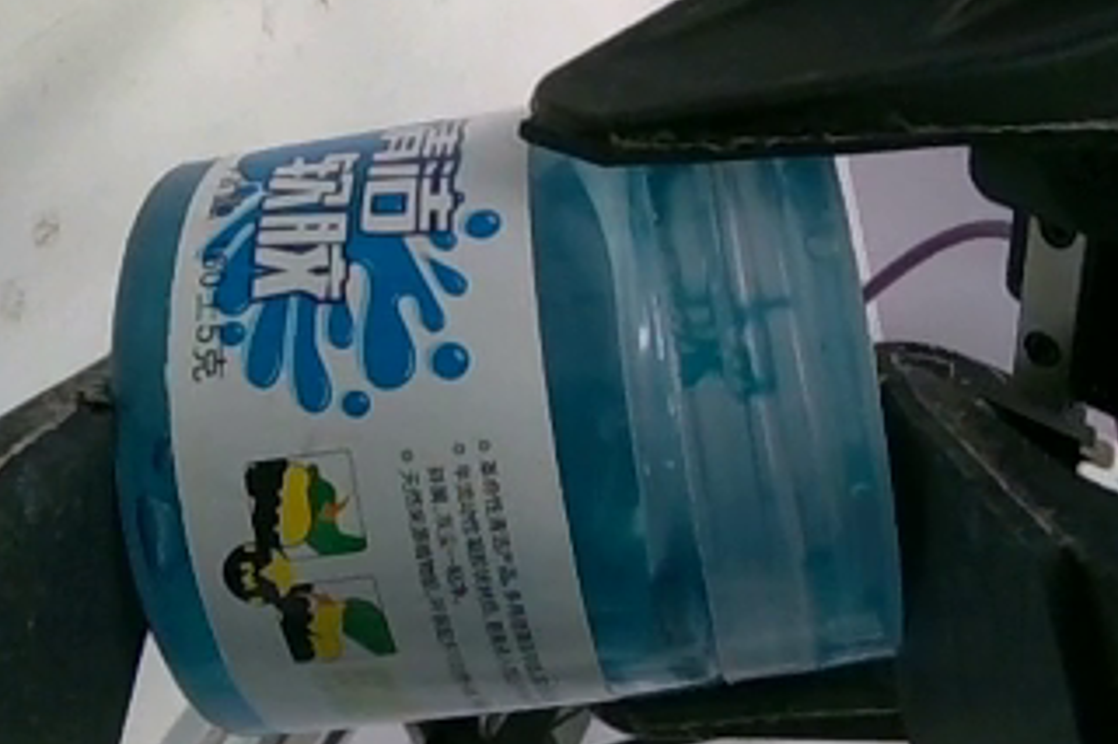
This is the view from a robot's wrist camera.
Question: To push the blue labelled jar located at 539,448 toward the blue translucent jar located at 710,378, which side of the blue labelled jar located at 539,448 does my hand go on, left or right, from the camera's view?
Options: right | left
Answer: left

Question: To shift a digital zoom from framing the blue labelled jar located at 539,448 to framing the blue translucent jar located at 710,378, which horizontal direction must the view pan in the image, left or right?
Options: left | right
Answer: right

